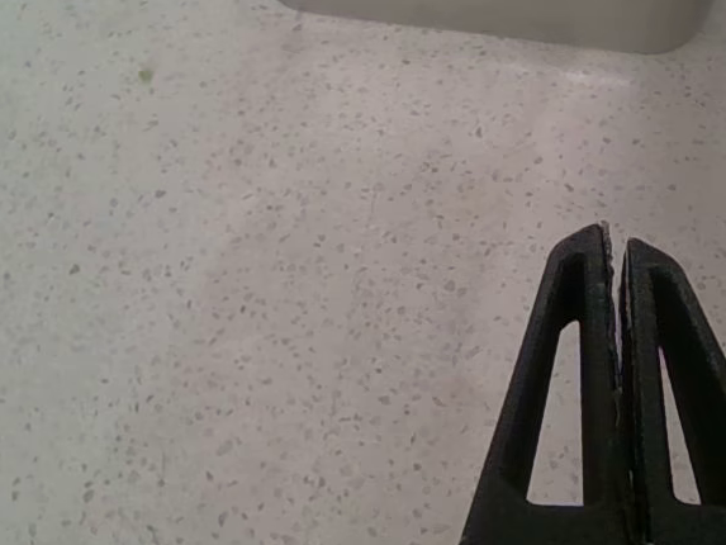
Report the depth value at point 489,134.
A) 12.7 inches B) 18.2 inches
A
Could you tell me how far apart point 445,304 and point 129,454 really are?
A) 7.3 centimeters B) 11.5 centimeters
B
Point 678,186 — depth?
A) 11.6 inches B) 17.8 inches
A
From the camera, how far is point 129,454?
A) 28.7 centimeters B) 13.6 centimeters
A
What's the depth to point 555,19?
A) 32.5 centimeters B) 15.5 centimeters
A
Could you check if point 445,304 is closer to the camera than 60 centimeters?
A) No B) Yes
B
